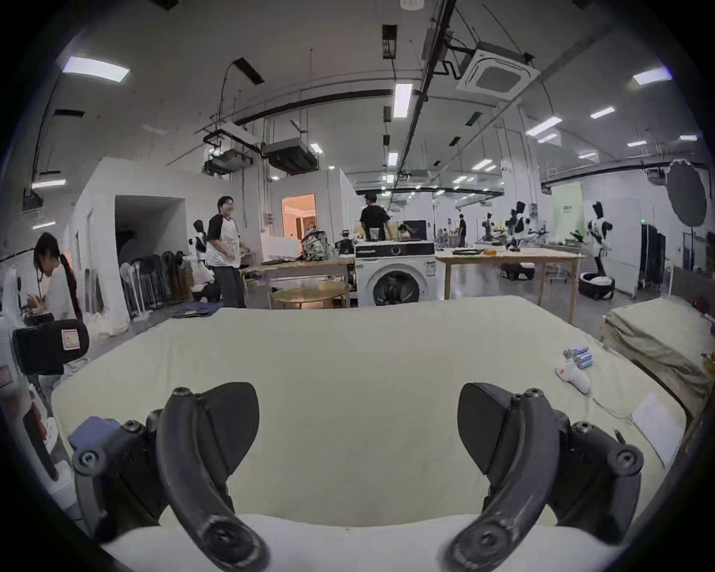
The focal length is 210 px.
Estimate the true distance between the point at (428, 368) and the point at (330, 362).
a) 0.281 m
b) 0.191 m
a
Tell me the distance from the camera to the point at (416, 465).
a) 0.259 m
b) 0.073 m
c) 0.138 m
a
I'd like the distance from the camera to the point at (394, 208).
a) 8.030 m
b) 14.616 m
a
So how far away from us is the point at (203, 342) in this picture?
a) 7.260 m
b) 3.313 m
c) 1.512 m
d) 0.690 m
d
In this image, which is closer: the point at (330, 362) or the point at (487, 367)?
a) the point at (330, 362)
b) the point at (487, 367)
b
